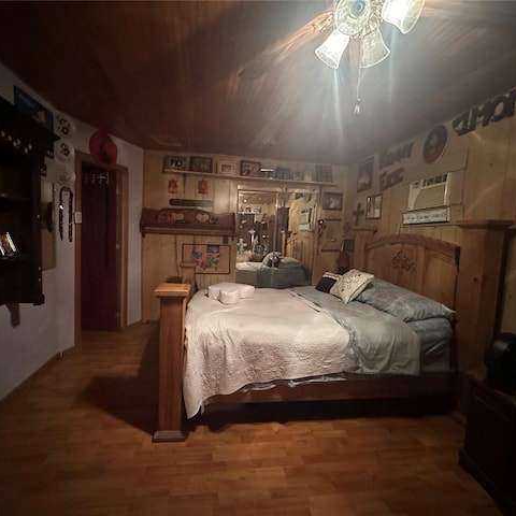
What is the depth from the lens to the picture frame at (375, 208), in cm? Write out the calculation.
Opposite edges: (374, 194), (373, 219)
Physical size across the line of sight ≈ 30.5 cm
Size in pixels = sqrt((374 - 373)^2 + (219 - 194)^2) = 25 px
Focal length ≈ 260 px
Distance = focal length * physical size / size in pixels = 260 * 30.5 / 25 = 317.2 cm
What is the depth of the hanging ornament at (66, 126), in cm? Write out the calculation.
Opposite edges: (62, 113), (62, 136)
Physical size across the line of sight ≈ 21.2 cm
Size in pixels = 136 - 113 = 23 px
Distance = focal length * physical size / size in pixels = 260 * 21.2 / 23 = 239.7 cm
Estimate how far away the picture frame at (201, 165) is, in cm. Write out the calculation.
Opposite edges: (188, 164), (213, 164)
Physical size across the line of sight ≈ 32.8 cm
Size in pixels = 213 - 188 = 25 px
Distance = focal length * physical size / size in pixels = 260 * 32.8 / 25 = 341.1 cm
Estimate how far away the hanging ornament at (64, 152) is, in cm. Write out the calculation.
Opposite edges: (63, 139), (63, 162)
Physical size across the line of sight ≈ 21.2 cm
Size in pixels = 162 - 139 = 23 px
Distance = focal length * physical size / size in pixels = 260 * 21.2 / 23 = 239.7 cm
